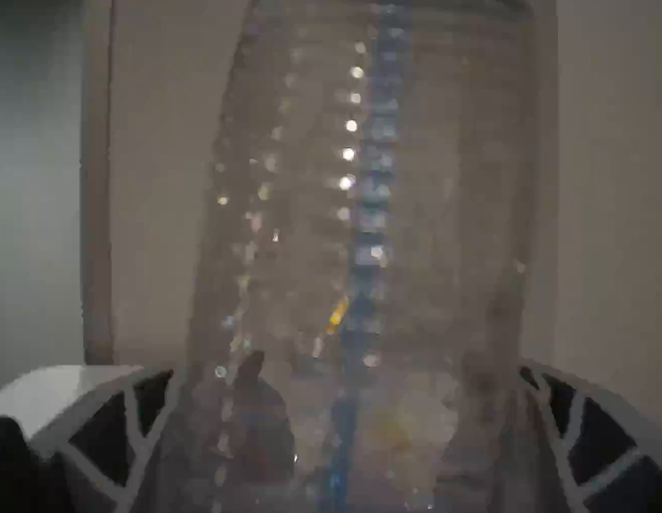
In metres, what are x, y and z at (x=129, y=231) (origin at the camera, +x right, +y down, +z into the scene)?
(-0.250, -0.029, 0.607)

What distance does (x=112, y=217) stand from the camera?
60.6 centimetres

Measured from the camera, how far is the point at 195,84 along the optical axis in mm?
585

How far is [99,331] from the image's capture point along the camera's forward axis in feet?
2.043

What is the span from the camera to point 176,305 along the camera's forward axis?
24.21 inches

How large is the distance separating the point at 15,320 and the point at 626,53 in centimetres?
246.6

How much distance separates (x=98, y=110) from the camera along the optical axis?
1.942ft

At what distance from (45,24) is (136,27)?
6.079 feet

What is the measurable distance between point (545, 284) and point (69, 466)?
343mm

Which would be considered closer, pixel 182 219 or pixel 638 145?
pixel 638 145

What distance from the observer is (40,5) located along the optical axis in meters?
1.957

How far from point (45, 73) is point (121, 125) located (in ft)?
5.940

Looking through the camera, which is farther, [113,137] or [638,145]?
[113,137]

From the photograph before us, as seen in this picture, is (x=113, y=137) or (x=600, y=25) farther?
(x=113, y=137)

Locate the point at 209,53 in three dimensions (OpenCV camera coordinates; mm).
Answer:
(-149, -246, 580)

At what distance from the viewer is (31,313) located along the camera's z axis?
2120mm

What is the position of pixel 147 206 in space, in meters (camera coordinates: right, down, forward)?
(-0.226, -0.060, 0.603)

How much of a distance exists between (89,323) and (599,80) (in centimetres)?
61.8

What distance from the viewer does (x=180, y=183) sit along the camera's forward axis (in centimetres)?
59.8

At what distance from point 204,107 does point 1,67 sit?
202.1 cm

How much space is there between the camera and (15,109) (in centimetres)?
201.3
